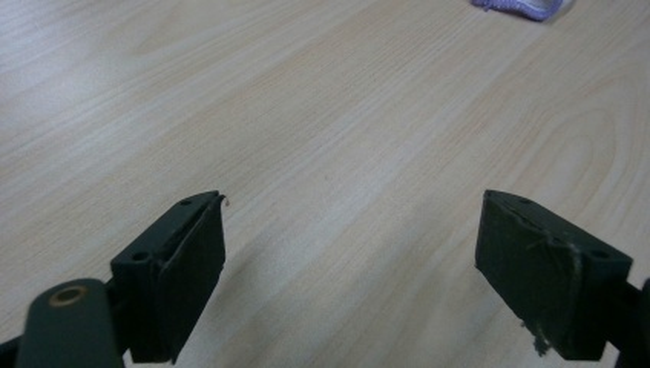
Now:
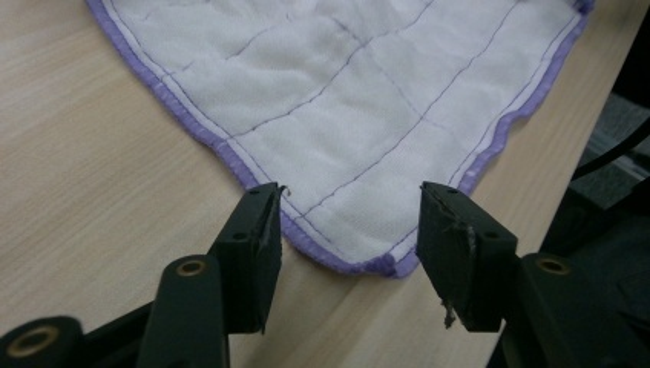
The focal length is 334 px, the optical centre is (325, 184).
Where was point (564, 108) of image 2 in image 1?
out of view
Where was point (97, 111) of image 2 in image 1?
[234, 108]
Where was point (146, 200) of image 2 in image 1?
[288, 192]
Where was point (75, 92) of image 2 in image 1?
[214, 92]
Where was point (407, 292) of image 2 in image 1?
hidden
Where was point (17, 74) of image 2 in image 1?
[166, 78]
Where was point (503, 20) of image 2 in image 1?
out of view
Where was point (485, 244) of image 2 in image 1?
on the gripper
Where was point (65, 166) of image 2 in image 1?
[211, 159]
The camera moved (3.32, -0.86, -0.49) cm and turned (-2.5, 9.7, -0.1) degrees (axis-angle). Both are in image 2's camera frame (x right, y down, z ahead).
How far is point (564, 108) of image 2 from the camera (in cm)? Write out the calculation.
Same point in image 1: out of view, so can't triangulate
Depth by eye ≈ 20.4 cm
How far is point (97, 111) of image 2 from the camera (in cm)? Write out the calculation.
Same point in image 1: (234, 108)
Lens distortion: small
With the camera's turn undone = (234, 108) rotated by (2.5, -9.7, 0.1) degrees = (168, 87)
Parallax in x = 168 - 97 = 71 px
Pixels from centre = 168 - 325 = -157 px
Depth = (focal length × move right - pixels from centre × move ahead) / parallax = (334 × 3.32 - (-157) × (-0.49)) / 71 = (1108.88 - 76.93) / 71 = 1031.95 / 71 = 14.5 cm
